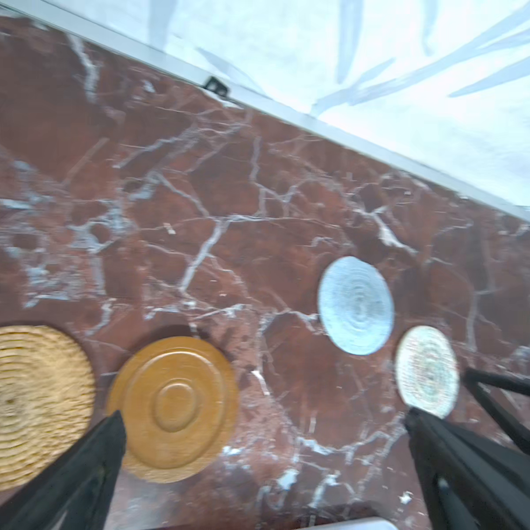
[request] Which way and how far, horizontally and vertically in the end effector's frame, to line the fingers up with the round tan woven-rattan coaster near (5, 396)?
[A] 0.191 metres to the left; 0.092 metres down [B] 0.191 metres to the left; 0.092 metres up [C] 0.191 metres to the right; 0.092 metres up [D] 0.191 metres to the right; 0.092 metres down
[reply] [A]
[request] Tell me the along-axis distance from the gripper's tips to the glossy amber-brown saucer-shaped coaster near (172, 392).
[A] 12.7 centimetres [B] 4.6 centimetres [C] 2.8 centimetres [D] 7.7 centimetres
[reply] [A]
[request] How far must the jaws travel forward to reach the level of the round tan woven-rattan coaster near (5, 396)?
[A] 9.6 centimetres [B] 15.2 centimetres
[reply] [A]
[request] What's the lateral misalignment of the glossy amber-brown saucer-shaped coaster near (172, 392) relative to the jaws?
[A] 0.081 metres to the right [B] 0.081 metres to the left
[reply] [B]
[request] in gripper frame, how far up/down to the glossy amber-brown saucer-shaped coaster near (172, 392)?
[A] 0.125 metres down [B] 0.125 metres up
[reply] [A]
